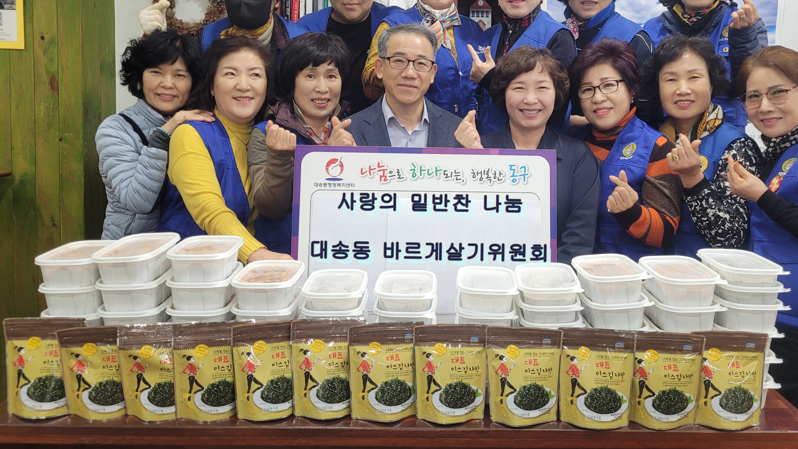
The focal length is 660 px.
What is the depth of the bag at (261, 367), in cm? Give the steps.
Edge pixels: (260, 323), (263, 421)
Physical span ≈ 18.7 cm
Span in pixels = √((263 − 260)² + (421 − 323)²) = 98 px
Depth = focal length × physical span / span in pixels = 660 × 18.7 / 98 = 125.9 cm
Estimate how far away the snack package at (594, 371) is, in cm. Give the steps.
Edge pixels: (595, 328), (595, 428)
Physical span ≈ 19.0 cm
Span in pixels = 428 − 328 = 100 px
Depth = focal length × physical span / span in pixels = 660 × 19.0 / 100 = 125.4 cm
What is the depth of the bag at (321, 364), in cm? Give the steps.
Edge pixels: (327, 319), (327, 419)
Physical span ≈ 19.3 cm
Span in pixels = 419 − 319 = 100 px
Depth = focal length × physical span / span in pixels = 660 × 19.3 / 100 = 127.4 cm
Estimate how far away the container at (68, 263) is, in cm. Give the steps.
Edge pixels: (44, 284), (111, 240)
Physical span ≈ 17.1 cm
Span in pixels = √((111 − 44)² + (284 − 240)²) = 80 px
Depth = focal length × physical span / span in pixels = 660 × 17.1 / 80 = 141.1 cm
